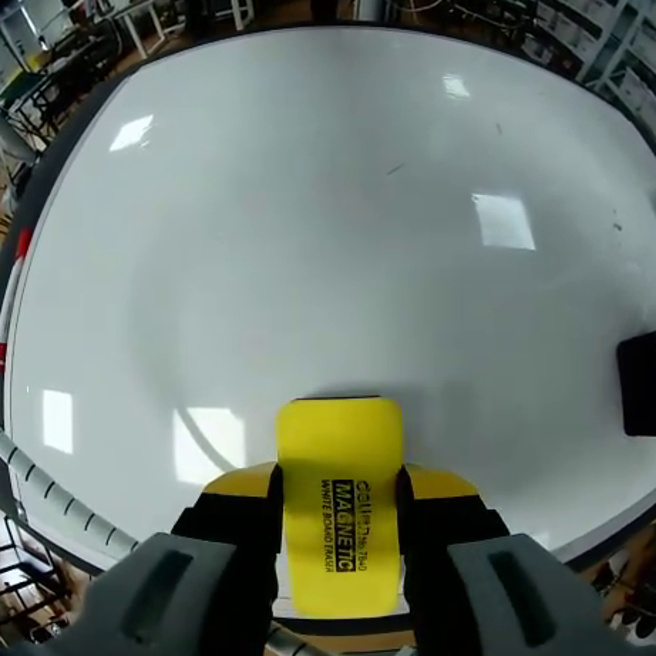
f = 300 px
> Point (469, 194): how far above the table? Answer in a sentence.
Relative to the table, the height of point (469, 194) is 0 mm.
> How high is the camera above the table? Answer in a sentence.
The camera is 145 mm above the table.
